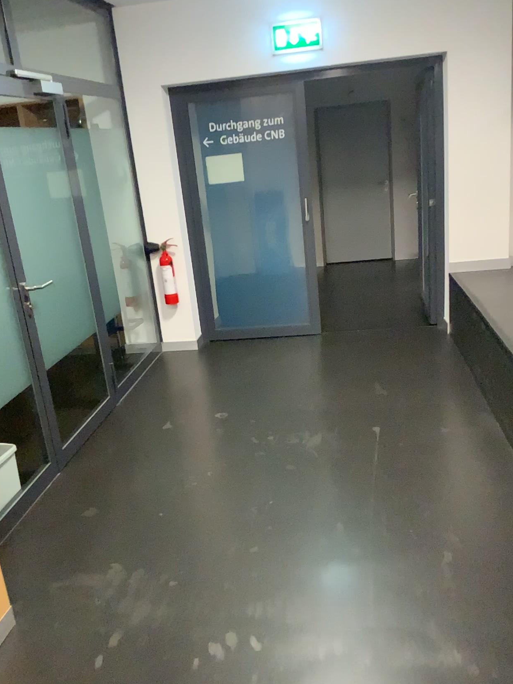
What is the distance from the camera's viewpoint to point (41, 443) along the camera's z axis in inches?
137

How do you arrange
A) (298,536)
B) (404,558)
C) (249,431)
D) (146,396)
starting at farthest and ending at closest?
(146,396) > (249,431) > (298,536) > (404,558)

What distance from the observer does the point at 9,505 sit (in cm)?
302

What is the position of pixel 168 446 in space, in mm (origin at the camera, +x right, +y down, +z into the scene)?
(-500, 594, 3731)

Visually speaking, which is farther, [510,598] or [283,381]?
[283,381]

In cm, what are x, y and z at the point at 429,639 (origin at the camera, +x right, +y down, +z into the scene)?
(56, 96, 210)

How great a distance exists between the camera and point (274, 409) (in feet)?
13.4

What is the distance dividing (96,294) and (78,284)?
0.73 ft

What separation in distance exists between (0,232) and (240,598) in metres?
1.92

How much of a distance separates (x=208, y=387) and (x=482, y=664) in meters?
2.86

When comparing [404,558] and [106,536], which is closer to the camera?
[404,558]

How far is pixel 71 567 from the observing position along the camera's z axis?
8.80 ft

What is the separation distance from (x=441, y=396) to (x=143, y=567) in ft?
7.06

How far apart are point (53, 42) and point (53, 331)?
1718 mm

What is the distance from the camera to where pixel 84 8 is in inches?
176

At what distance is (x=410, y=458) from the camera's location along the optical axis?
3269 millimetres

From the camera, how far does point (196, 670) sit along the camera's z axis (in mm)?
2066

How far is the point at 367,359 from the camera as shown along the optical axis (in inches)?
189

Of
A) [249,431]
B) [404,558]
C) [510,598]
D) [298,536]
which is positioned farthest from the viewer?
[249,431]

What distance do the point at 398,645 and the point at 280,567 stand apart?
0.59 m

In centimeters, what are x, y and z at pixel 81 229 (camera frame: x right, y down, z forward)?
(-109, -70, 413)

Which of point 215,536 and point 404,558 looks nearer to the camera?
point 404,558

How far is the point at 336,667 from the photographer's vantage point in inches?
79.8
